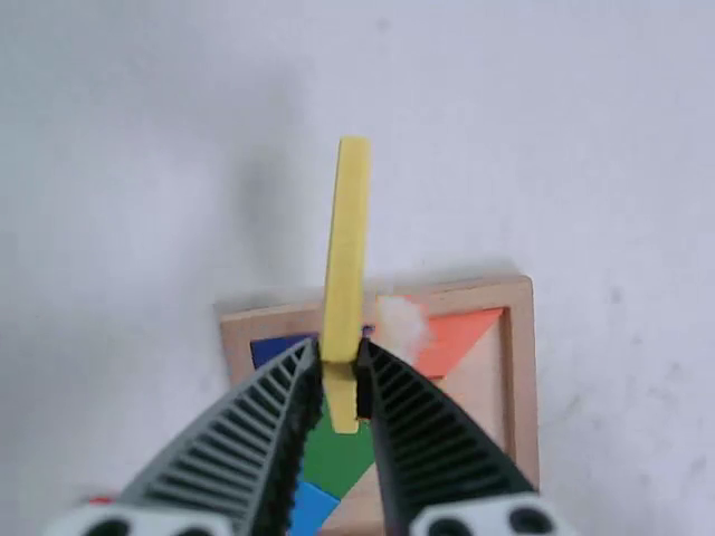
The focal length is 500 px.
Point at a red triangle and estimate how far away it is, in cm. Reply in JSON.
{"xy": [455, 332], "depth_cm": 20.4}
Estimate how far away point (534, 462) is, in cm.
22.1
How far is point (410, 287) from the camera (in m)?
0.204
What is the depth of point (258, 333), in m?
0.200
